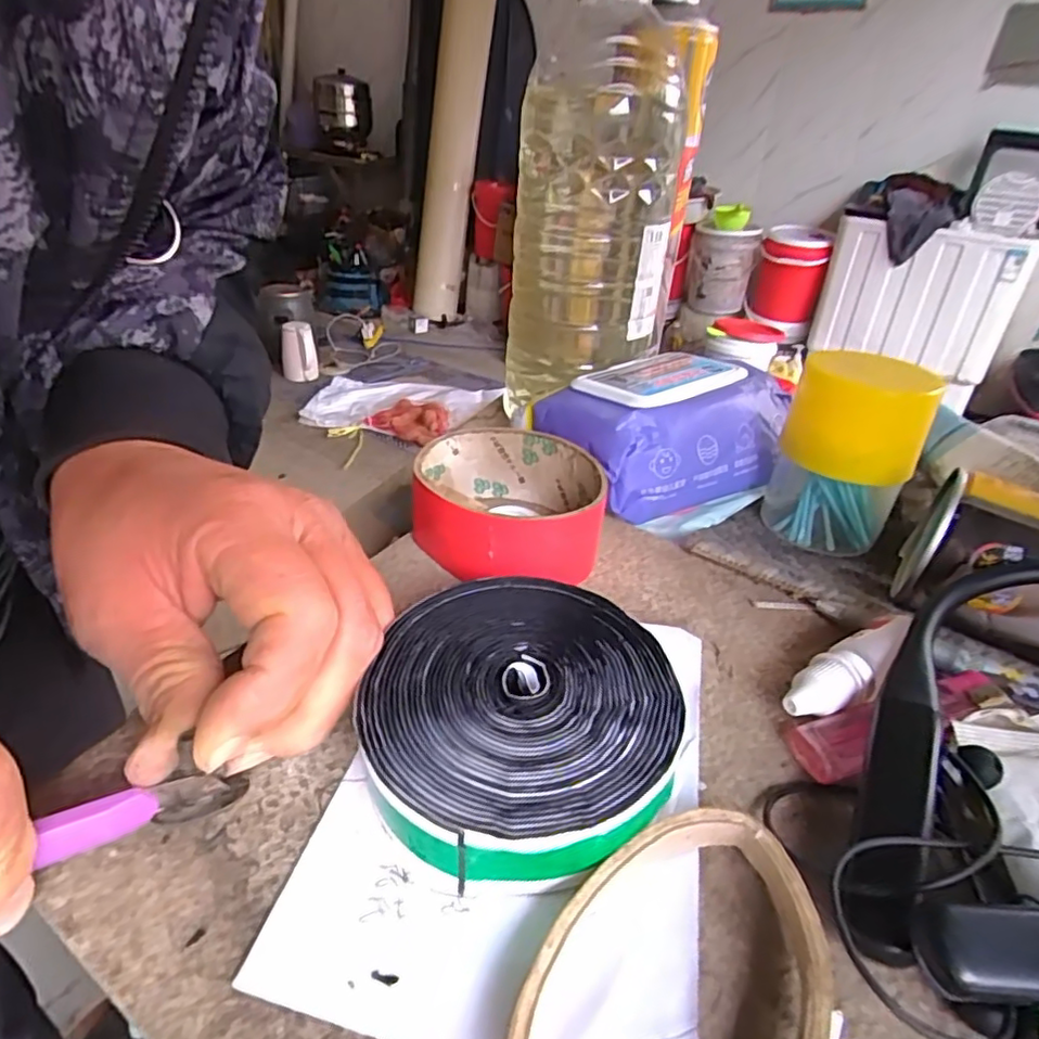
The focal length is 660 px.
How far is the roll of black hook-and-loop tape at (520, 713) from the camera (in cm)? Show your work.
Opposite edges: (353, 720), (686, 720)
Physical size: about 10.2 cm
Apparent size = 686 - 353 = 333 px
Depth = focal length * physical size / apparent size = 660 * 10.2 / 333 = 20.2 cm
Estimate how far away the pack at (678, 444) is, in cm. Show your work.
Opposite edges: (532, 423), (784, 423)
Physical size: about 13.9 cm
Apparent size = 784 - 532 = 252 px
Depth = focal length * physical size / apparent size = 660 * 13.9 / 252 = 36.4 cm
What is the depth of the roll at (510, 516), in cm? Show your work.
Opposite edges: (412, 506), (606, 506)
Physical size: about 8.6 cm
Apparent size = 606 - 412 = 194 px
Depth = focal length * physical size / apparent size = 660 * 8.6 / 194 = 29.3 cm
